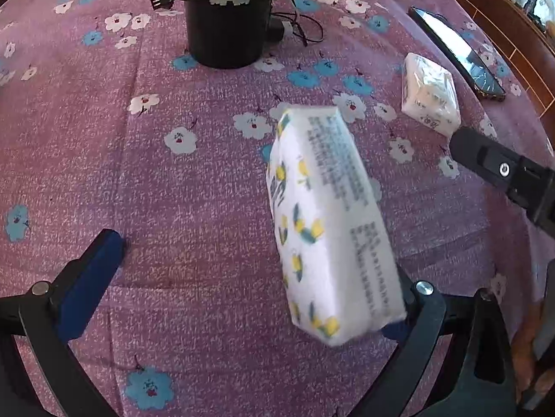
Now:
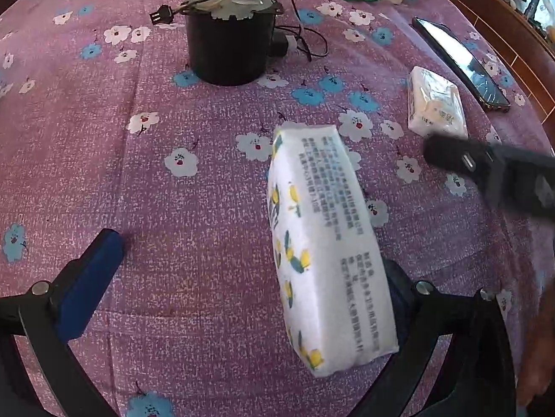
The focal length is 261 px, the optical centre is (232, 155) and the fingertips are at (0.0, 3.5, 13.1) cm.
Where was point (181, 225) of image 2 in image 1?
[181, 200]
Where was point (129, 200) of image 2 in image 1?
[130, 176]
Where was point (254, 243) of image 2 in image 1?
[250, 216]
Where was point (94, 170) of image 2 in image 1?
[96, 149]
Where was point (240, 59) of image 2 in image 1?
[237, 44]
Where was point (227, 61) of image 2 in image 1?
[224, 45]
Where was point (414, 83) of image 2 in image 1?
[407, 68]
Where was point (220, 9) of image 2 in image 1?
out of view
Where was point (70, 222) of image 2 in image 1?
[73, 200]
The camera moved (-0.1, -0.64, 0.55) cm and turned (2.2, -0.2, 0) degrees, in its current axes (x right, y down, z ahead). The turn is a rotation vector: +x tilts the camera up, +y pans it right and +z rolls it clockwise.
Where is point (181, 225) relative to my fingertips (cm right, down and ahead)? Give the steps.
Same point in image 1: (181, 200)
Lens distortion: too large to triangulate
Depth by eye ≈ 11.6 cm
Right of the camera ≈ -2.4 cm
Down from the camera ≈ 3.2 cm
Offset = (right, down, depth) - fingertips = (-2.4, 3.2, 11.6) - (0.0, 3.5, 13.1) = (-2.4, -0.3, -1.5) cm
Between the fingers? maybe
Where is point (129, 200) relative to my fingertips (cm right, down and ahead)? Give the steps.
Same point in image 1: (130, 176)
Lens distortion: small
With the camera's turn undone = (130, 176) rotated by (-2.2, 0.2, 0) degrees = (131, 186)
Shift in y = 186 - 200 = -14 px
Pixels from centre = 186 - 155 = 31 px
Depth = (focal length · move down - pixels from centre · move ahead) / shift = (261 · (-0.64) - 31 · 0.55) / (-14) = (-167.04 - 17.05) / (-14) = -184.09 / (-14) = 13.1 cm
Right of the camera ≈ -5.6 cm
Down from the camera ≈ 2.4 cm
Offset = (right, down, depth) - fingertips = (-5.6, 2.4, 13.1) - (0.0, 3.5, 13.1) = (-5.6, -1.1, 0.0) cm
Between the fingers? no
